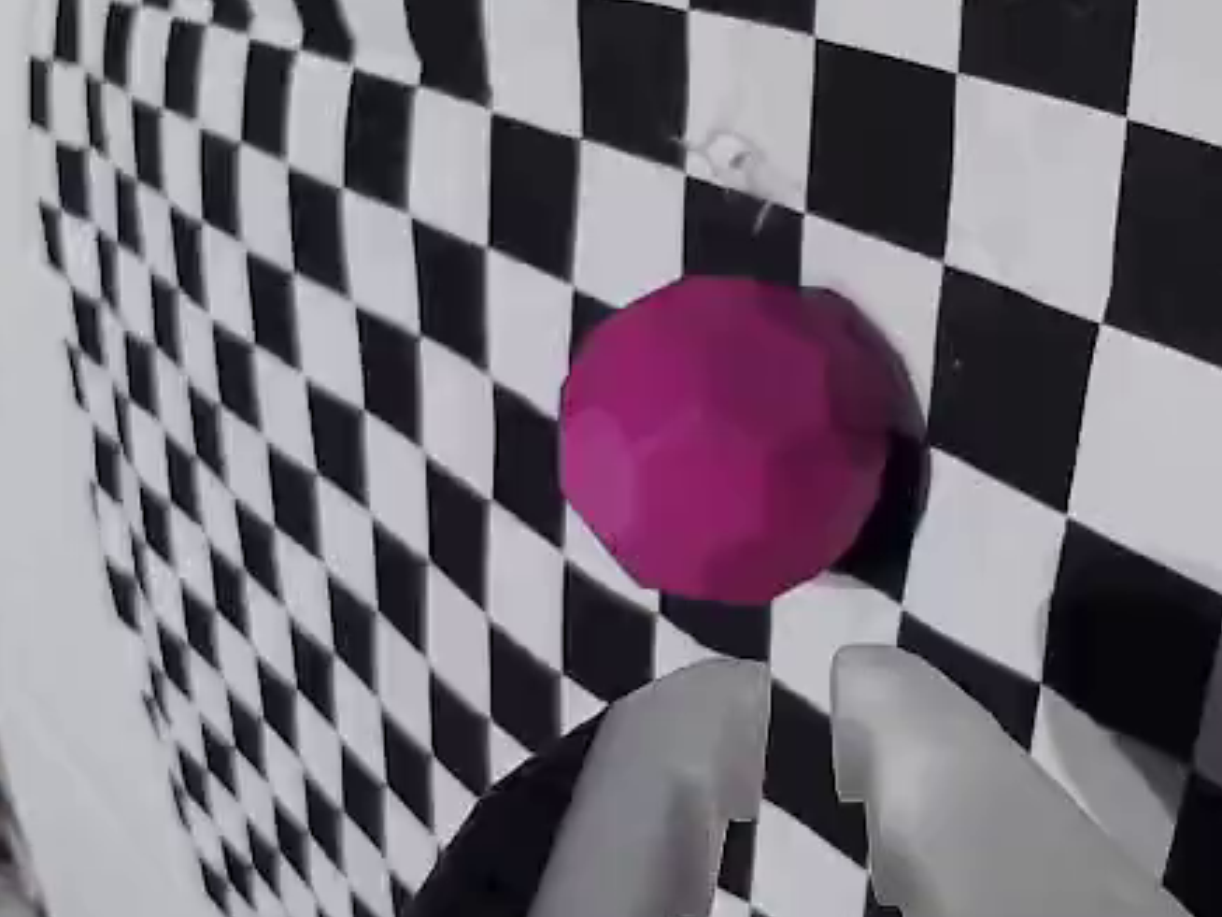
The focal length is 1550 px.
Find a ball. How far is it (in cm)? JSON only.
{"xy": [735, 436], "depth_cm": 14.5}
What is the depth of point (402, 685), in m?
0.277
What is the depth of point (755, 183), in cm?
17.2
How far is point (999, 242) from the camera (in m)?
0.148
